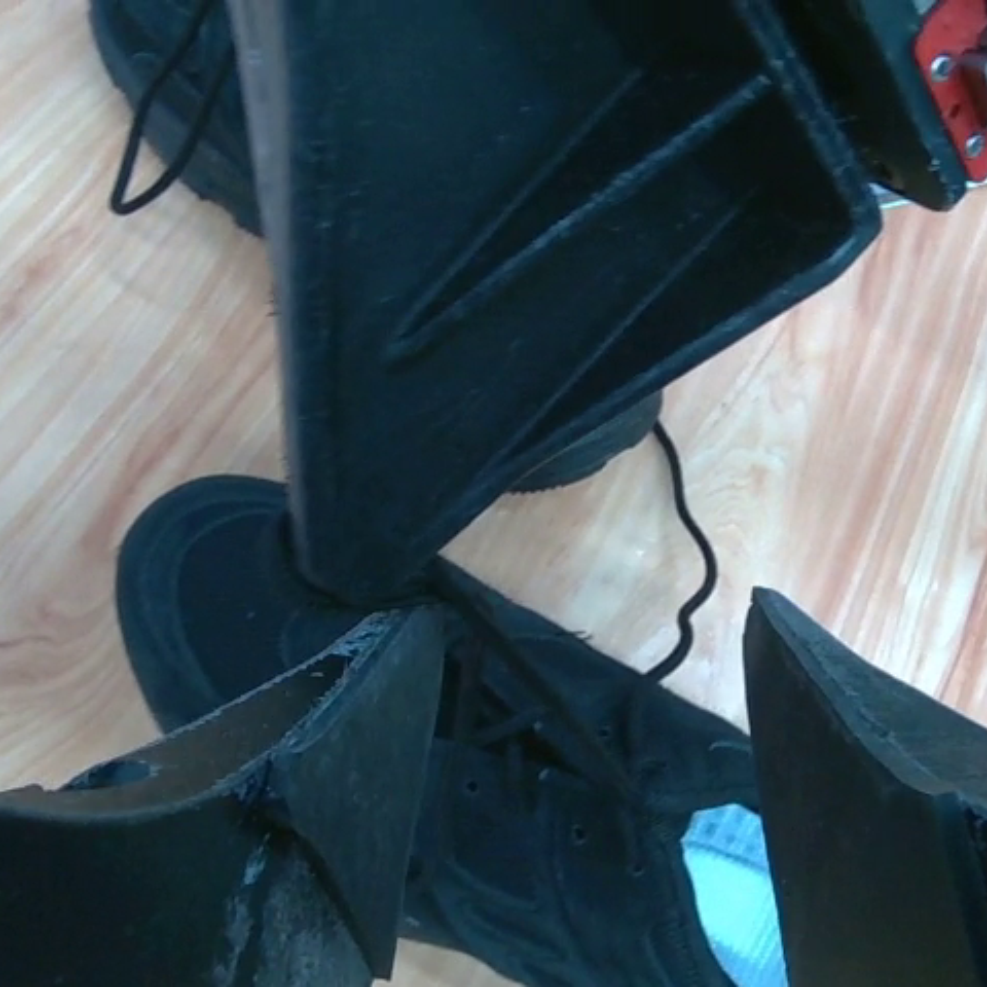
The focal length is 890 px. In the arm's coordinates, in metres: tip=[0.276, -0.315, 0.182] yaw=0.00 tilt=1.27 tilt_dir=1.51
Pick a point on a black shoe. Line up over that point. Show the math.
Black shoe: pixel (576, 761)
Spot straight below the gripper: (539, 686)
Gap right in the image ≈ 0.009 m
Gap up in the image ≈ -0.018 m
Image right, in the arm's axes = (cos(yaw), sin(yaw)) = (cos(0.00), sin(0.00)) = (1.000, 0.000)
Image up, in the arm's axes = (-sin(yaw), cos(yaw)) = (0.000, 1.000)
Move = gap right · image right + gap up · image up = 0.009 · (1.000, 0.000) + (-0.018) · (0.000, 1.000) = (0.009, -0.018) m
Goal = tip + move = (0.276, -0.315) + (0.009, -0.018) = (0.285, -0.333) m
Distance to move = √(0.009² + (-0.018)²) = 0.02012 m
Lined up already (within 0.02 m)? 0.02012 ≥ 0.02, so no
